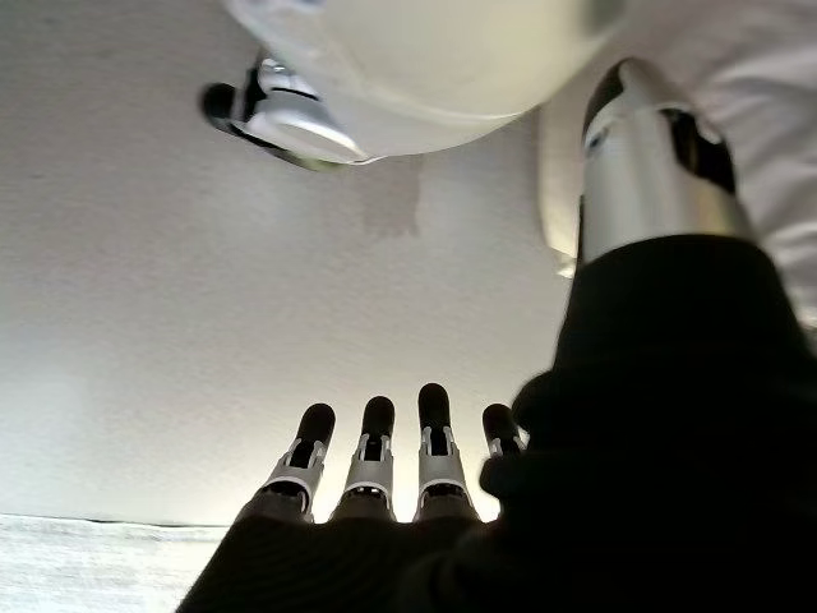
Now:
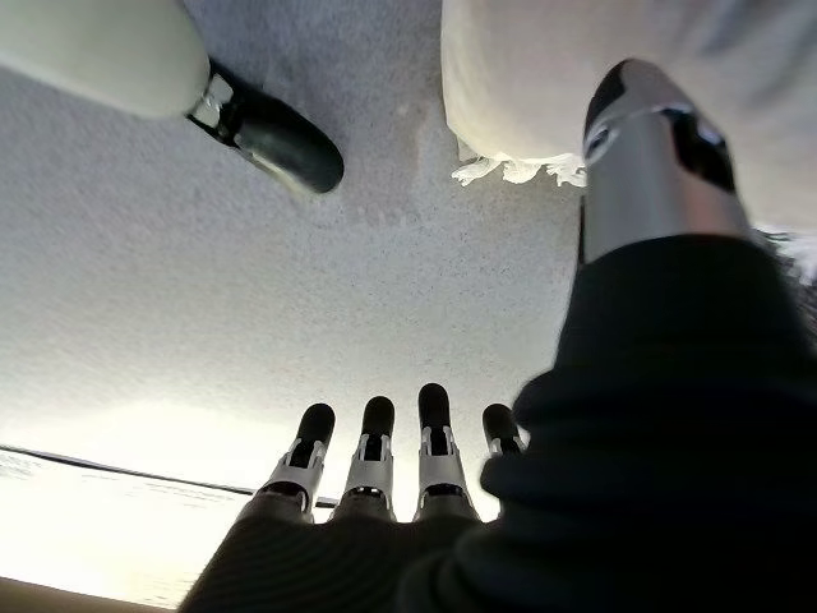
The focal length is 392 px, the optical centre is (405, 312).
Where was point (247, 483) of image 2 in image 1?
hidden
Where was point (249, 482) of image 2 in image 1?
hidden
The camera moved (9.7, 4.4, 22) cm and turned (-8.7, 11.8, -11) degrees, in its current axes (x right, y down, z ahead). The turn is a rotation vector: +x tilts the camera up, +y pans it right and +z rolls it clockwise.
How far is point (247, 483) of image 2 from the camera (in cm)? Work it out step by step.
Match in image 1: hidden, so can't triangulate
Depth ≈ 62.0 cm
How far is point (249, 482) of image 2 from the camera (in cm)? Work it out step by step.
Match in image 1: hidden, so can't triangulate
Depth ≈ 61.9 cm
